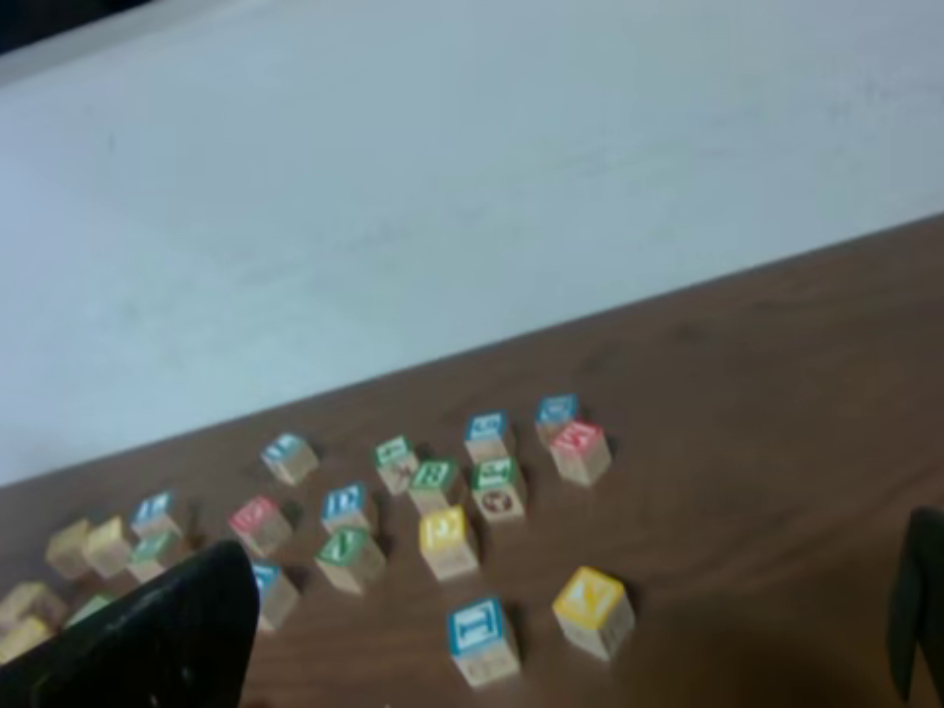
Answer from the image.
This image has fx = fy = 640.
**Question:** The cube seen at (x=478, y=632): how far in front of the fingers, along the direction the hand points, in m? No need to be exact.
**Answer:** Something like 0.18 m.

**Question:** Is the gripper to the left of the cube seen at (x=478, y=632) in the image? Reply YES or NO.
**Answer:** NO

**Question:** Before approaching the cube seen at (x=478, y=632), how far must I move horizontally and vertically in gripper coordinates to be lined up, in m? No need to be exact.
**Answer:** It's 0.04 m to the left and 0.21 m down in the gripper's frame.

